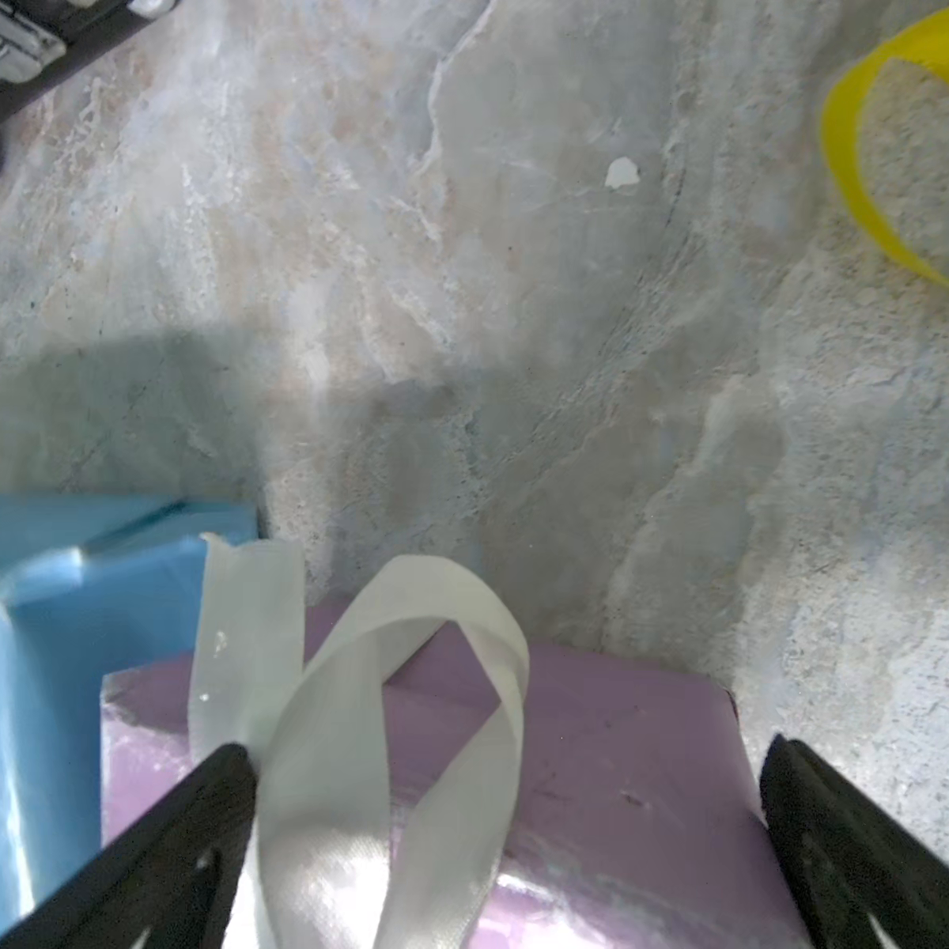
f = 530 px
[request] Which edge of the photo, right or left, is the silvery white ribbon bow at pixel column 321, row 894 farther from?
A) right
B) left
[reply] A)
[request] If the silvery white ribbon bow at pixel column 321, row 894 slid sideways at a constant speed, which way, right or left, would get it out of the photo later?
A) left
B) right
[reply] B)
